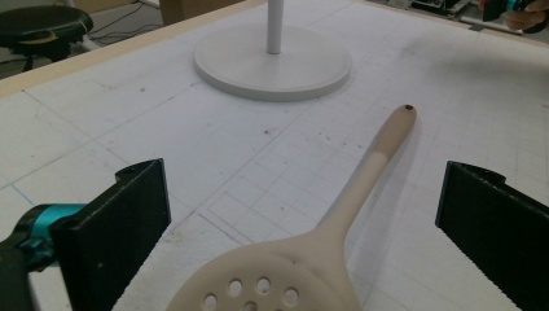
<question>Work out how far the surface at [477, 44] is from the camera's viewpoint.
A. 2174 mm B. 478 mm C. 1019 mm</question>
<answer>B</answer>
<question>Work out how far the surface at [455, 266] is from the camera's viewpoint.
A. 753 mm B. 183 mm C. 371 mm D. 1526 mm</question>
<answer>B</answer>
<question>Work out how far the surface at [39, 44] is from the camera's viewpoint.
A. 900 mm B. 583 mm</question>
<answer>A</answer>
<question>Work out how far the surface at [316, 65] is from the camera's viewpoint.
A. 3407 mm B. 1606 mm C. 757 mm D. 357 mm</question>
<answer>D</answer>
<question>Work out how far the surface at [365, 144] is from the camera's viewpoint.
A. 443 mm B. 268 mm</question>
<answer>B</answer>
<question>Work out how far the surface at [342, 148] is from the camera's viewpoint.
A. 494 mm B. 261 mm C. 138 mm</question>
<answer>B</answer>
